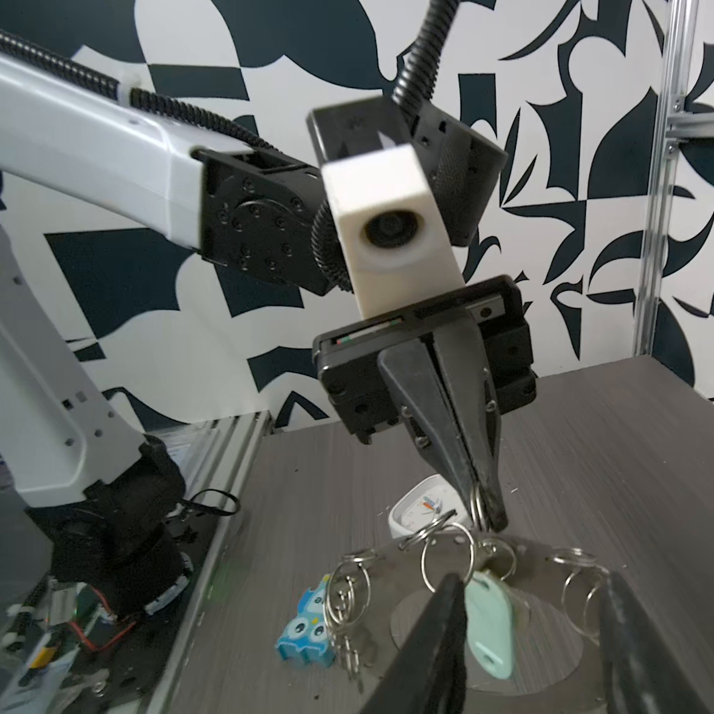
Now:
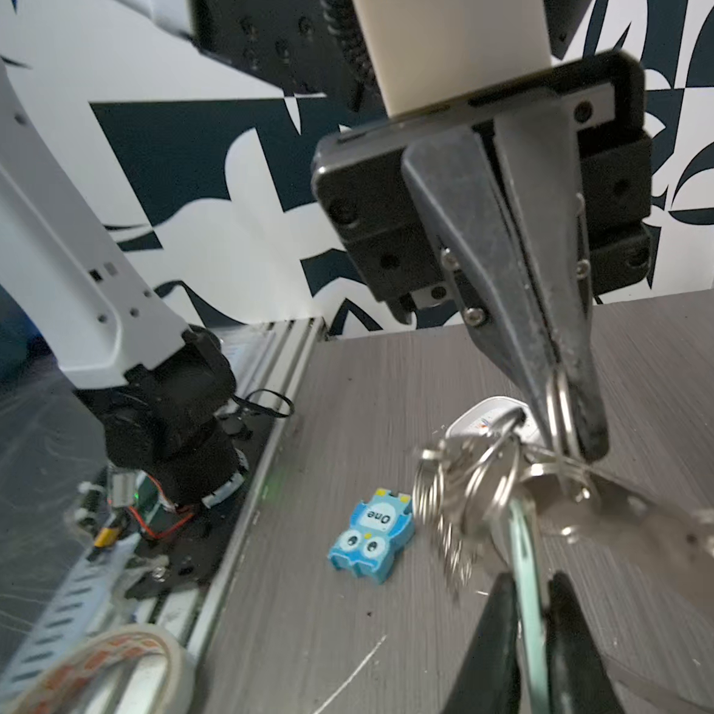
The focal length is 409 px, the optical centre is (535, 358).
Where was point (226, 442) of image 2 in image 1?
[171, 546]
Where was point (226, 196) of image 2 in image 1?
[175, 307]
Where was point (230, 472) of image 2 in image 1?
[175, 575]
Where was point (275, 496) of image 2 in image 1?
[220, 594]
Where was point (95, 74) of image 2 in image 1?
[53, 209]
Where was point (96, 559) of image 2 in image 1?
[28, 684]
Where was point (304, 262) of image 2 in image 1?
[251, 360]
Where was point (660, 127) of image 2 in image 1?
[570, 229]
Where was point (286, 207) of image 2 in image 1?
[235, 313]
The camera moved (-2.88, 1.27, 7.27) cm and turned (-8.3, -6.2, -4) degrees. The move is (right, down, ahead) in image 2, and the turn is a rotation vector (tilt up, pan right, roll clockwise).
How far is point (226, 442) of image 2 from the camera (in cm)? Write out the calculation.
In image 1: (171, 546)
Lens distortion: small, but non-square pixels can throw off triangulation
Depth by eye ~ 38.3 cm
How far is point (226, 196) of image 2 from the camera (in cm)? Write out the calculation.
In image 1: (175, 307)
Lens distortion: small, but non-square pixels can throw off triangulation
Depth by eye ~ 55.3 cm
